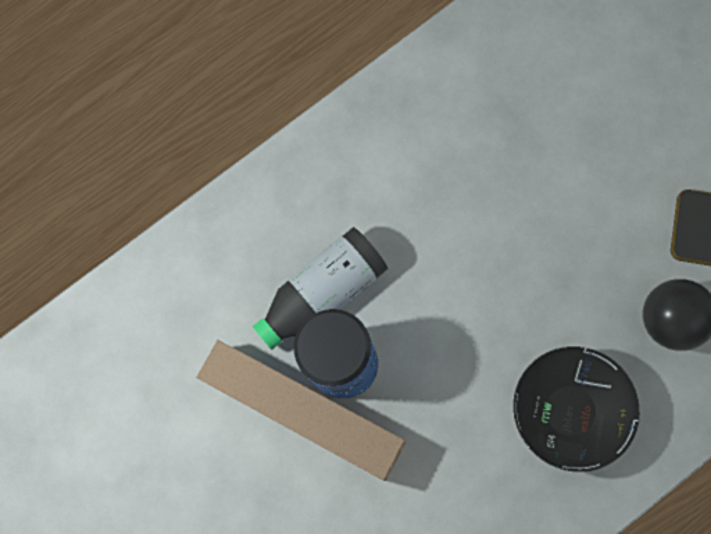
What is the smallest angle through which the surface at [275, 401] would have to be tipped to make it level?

0°

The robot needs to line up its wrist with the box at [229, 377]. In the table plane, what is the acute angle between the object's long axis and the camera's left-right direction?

28°

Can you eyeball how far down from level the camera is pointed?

76°

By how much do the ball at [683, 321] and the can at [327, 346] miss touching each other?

24.8 cm

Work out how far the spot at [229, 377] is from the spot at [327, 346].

12.1 cm

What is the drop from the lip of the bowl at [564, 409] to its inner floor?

3.2 cm

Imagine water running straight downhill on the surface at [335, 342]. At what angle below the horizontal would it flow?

0°

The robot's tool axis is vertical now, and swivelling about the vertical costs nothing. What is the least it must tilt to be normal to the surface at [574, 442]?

34°

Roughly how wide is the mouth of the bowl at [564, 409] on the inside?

11.1 cm

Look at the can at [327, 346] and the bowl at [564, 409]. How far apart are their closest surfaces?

12.9 cm

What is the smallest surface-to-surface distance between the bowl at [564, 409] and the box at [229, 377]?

10.1 cm

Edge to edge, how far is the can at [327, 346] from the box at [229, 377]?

0.5 cm

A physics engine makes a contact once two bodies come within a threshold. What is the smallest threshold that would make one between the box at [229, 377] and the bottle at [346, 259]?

1.6 cm

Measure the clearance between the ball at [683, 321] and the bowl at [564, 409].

4.0 cm

